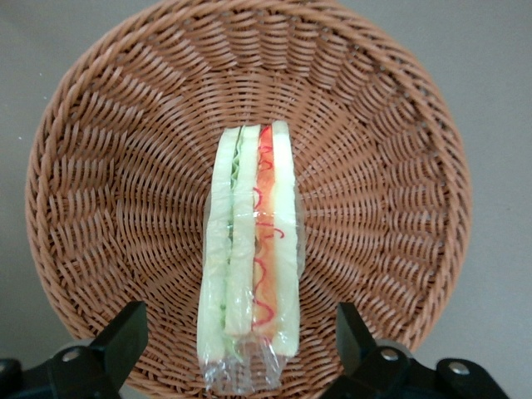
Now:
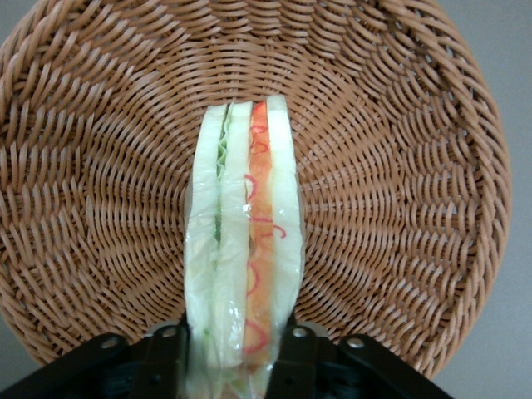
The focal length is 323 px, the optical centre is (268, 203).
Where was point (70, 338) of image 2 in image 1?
[103, 321]
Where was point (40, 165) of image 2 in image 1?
[83, 173]
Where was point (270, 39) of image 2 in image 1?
[278, 72]
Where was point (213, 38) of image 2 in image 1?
[230, 70]
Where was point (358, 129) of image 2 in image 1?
[350, 148]
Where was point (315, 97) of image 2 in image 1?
[314, 121]
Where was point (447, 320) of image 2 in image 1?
[421, 308]
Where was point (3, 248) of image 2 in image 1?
[52, 243]
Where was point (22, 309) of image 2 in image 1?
[65, 295]
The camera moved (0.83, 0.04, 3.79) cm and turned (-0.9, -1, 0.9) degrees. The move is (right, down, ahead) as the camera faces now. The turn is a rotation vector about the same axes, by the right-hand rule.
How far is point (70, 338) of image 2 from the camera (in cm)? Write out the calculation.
In image 1: (103, 321)
Lens distortion: small
With the camera's turn undone = (103, 321) rotated by (0.9, 1, -0.9) degrees = (113, 317)
Shift in x = 113 - 70 = 43 px
Pixels from centre = 113 - 268 = -155 px
Depth = (focal length * move right - pixels from centre * move ahead) / shift = (323 * 0.83 - (-155) * 3.79) / 43 = (268.09 - (-587.45)) / 43 = 855.54 / 43 = 19.9 cm
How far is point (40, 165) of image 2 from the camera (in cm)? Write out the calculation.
In image 1: (83, 173)
Lens distortion: small
With the camera's turn undone = (83, 173) rotated by (0.9, 1, -0.9) degrees = (90, 171)
Shift in x = 90 - 40 = 50 px
Pixels from centre = 90 - 268 = -178 px
Depth = (focal length * move right - pixels from centre * move ahead) / shift = (323 * 0.83 - (-178) * 3.79) / 50 = (268.09 - (-674.62)) / 50 = 942.71 / 50 = 18.9 cm
